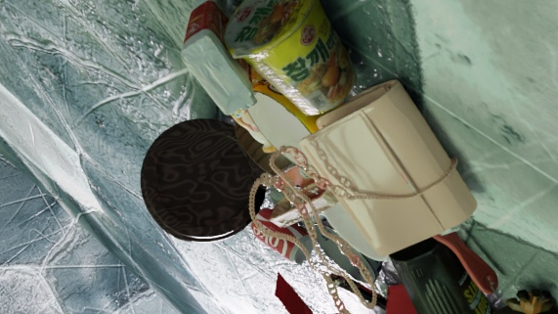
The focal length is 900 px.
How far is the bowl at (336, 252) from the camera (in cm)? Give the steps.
Edges: (322, 220), (382, 268)
Real size ≈ 10.2 cm
Apparent size = √((382 - 322)² + (268 - 220)²) = 77 px
Depth = focal length × real size / apparent size = 900 × 10.2 / 77 = 119.2 cm
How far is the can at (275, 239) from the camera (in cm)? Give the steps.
Edges: (252, 223), (305, 254)
Real size ≈ 9.5 cm
Apparent size = √((305 - 252)² + (254 - 223)²) = 61 px
Depth = focal length × real size / apparent size = 900 × 9.5 / 61 = 140.2 cm
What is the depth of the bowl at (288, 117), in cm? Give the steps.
Edges: (255, 86), (317, 130)
Real size ≈ 8.2 cm
Apparent size = √((317 - 255)² + (130 - 86)²) = 76 px
Depth = focal length × real size / apparent size = 900 × 8.2 / 76 = 97.1 cm
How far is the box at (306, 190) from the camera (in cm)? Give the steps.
Edges: (272, 212), (326, 186)
Real size ≈ 7.3 cm
Apparent size = √((326 - 272)² + (212 - 186)²) = 60 px
Depth = focal length × real size / apparent size = 900 × 7.3 / 60 = 109.5 cm
